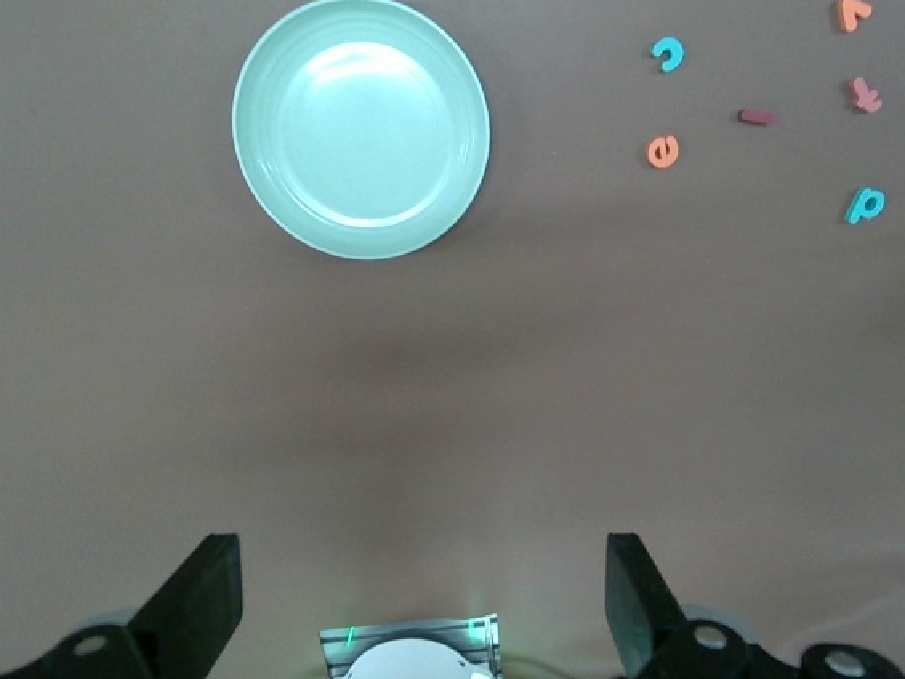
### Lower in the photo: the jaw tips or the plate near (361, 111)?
The jaw tips.

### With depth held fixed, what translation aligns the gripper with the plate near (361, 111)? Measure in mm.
73mm left, 192mm up.

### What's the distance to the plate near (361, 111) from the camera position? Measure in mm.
493mm.

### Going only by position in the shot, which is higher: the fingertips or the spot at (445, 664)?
The fingertips.

